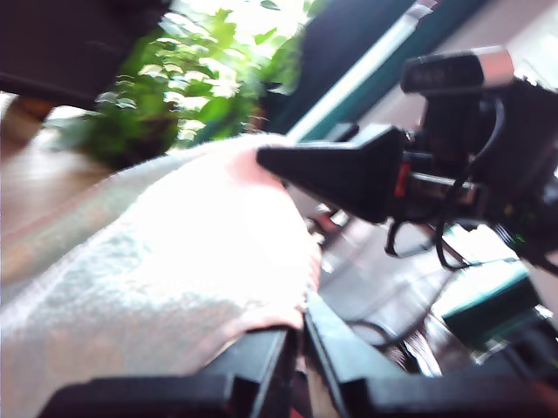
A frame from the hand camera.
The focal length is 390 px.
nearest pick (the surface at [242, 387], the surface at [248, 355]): the surface at [242, 387]
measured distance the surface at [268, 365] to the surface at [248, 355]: 0.006 metres
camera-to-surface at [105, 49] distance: 0.522 metres
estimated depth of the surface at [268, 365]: 0.084 metres
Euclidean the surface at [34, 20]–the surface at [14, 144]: 0.225 metres
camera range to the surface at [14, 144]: 0.576 metres
